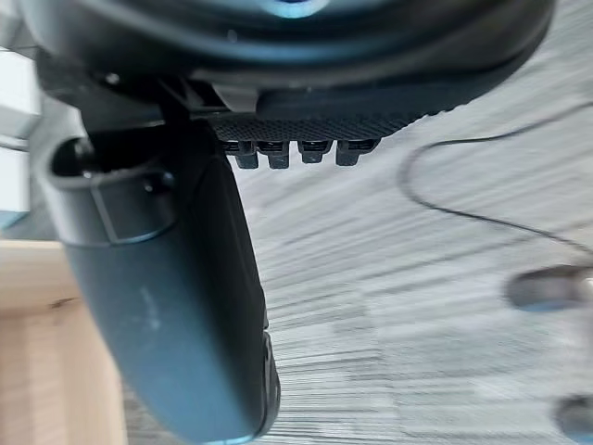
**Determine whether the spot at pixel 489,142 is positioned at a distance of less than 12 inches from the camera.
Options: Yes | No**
No

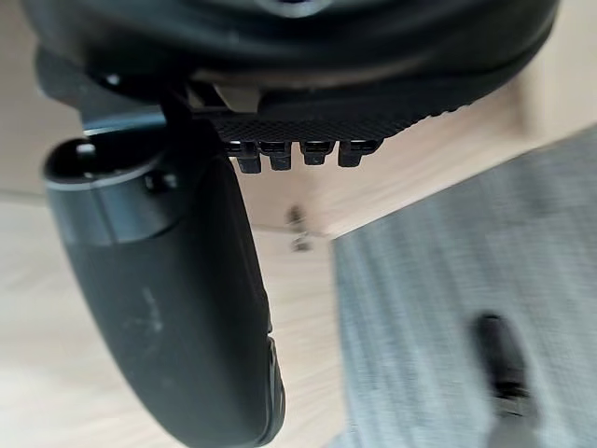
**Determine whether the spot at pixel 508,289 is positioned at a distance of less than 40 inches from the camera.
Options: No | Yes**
Yes

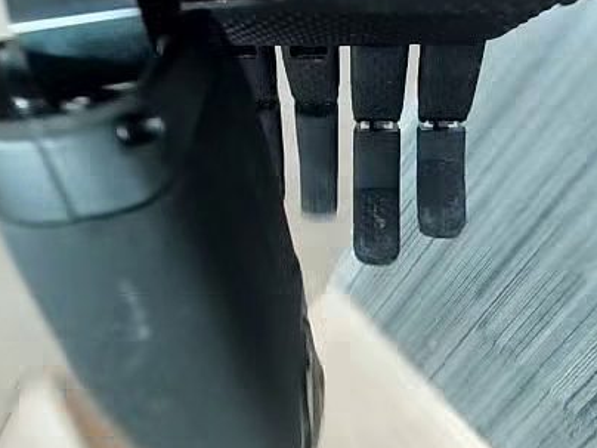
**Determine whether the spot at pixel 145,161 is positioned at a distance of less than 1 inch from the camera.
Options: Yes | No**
No

